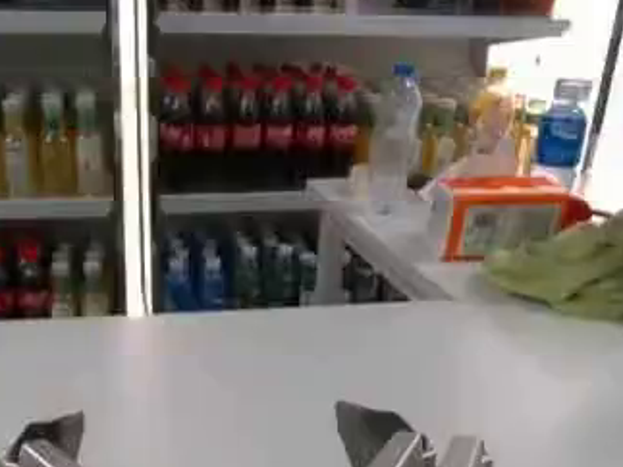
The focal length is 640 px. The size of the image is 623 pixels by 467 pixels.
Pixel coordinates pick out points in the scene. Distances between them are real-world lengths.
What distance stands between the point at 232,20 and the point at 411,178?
1.693 feet

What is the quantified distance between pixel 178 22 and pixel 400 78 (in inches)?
18.89

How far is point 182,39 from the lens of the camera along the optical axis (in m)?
1.548

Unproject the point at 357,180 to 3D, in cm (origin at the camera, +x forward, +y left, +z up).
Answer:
(117.3, -7.5, 9.1)

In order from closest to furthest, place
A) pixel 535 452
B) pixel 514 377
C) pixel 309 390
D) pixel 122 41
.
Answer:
1. pixel 535 452
2. pixel 309 390
3. pixel 514 377
4. pixel 122 41

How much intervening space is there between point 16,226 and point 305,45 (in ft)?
2.756

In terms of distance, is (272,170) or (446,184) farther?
(272,170)

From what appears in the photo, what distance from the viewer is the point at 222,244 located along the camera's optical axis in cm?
152.2

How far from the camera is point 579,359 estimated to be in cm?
60.6

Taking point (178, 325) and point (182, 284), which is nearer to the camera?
point (178, 325)

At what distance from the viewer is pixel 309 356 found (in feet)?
1.843

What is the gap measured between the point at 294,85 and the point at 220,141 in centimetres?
20.6

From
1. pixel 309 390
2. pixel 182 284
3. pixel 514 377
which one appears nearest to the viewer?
pixel 309 390

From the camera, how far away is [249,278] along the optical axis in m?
1.414

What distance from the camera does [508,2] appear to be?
149.6 centimetres

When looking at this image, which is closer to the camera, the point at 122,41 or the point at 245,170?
the point at 122,41

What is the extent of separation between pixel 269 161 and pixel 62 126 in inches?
17.18

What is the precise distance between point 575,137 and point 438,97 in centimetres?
55.5

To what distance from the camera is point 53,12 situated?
117.6cm

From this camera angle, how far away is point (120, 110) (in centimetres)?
115.0

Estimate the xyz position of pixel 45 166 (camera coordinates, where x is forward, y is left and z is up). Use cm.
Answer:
(124.8, 54.4, 13.9)

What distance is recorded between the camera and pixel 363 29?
136.8cm

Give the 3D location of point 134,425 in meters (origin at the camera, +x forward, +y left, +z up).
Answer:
(0.431, 0.126, -0.136)
